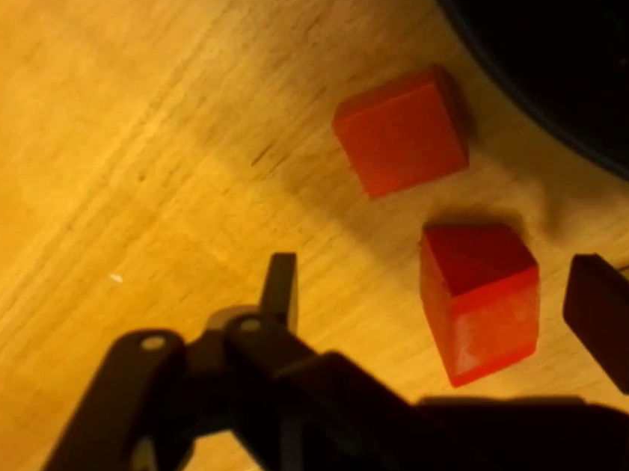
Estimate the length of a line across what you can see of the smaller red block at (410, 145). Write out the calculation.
Actual size: about 3.1 cm
Opposite edges: (387, 83), (424, 182)
Apparent size = sqrt((424 - 387)^2 + (182 - 83)^2) = 106 px
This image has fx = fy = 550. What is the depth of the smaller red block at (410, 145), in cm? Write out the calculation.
Depth = focal length * actual size / apparent size = 550 * 3.1 / 106 = 16.1 cm
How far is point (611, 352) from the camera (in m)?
0.138
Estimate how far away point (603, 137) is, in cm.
10.4
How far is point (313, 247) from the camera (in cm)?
20.7
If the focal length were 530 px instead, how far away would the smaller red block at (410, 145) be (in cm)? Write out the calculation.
Depth = focal length * actual size / apparent size = 530 * 3.1 / 106 = 15.5 cm
